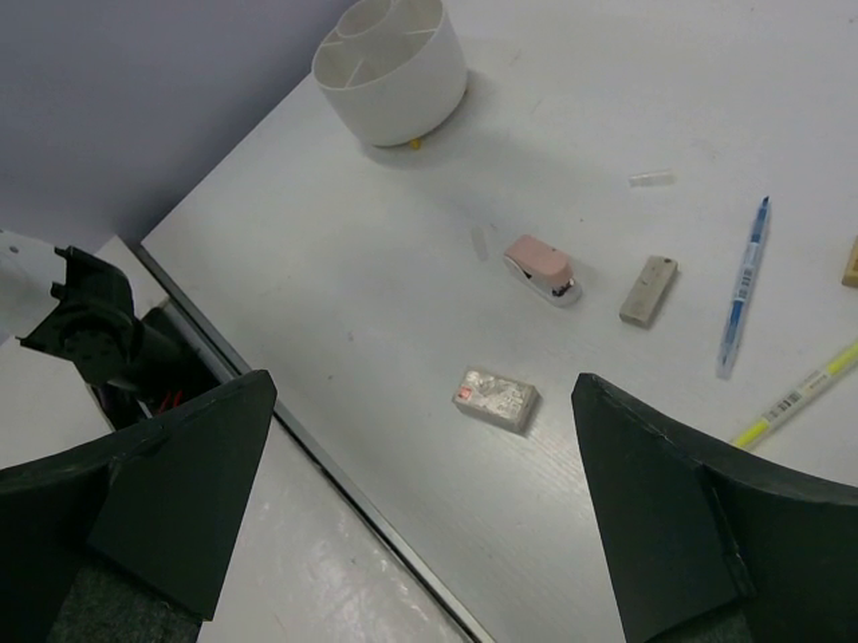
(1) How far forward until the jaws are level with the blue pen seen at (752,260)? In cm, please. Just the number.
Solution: 18.0
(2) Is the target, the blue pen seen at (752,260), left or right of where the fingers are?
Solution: right
